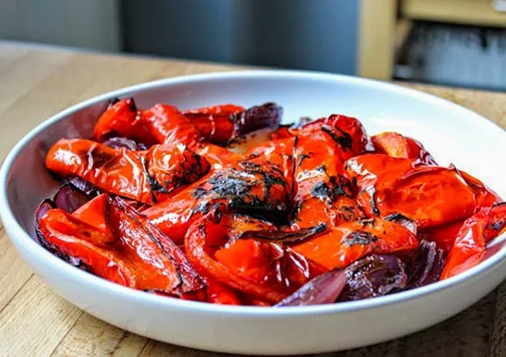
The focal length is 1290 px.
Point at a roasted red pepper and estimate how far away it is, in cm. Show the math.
Position in the image: (121, 247)
Edges: (46, 214), (202, 284)
Size in the image = √((202 - 46)² + (284 - 214)²) = 171 px
True size ≈ 8.1 cm
Depth = focal length · true size / size in the image = 1290 · 8.1 / 171 = 61.1 cm
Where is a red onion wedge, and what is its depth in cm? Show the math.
Position in the image: (317, 290)
Edges: (274, 306), (345, 278)
Size in the image = √((345 - 274)² + (306 - 278)²) = 76 px
True size ≈ 3.4 cm
Depth = focal length · true size / size in the image = 1290 · 3.4 / 76 = 57.7 cm
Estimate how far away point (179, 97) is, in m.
0.812
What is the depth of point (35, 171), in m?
0.707
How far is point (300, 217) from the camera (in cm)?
63.3
